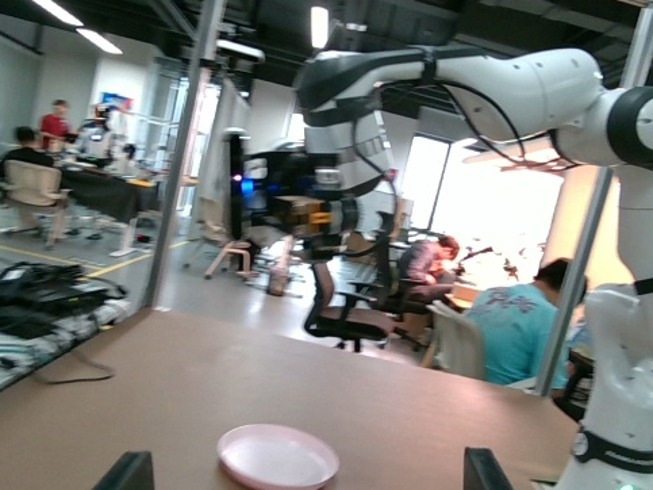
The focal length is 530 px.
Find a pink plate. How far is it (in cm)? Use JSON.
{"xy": [277, 458], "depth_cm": 80.8}
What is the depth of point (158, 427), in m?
0.839
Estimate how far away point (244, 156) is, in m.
0.644
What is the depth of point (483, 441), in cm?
109.8
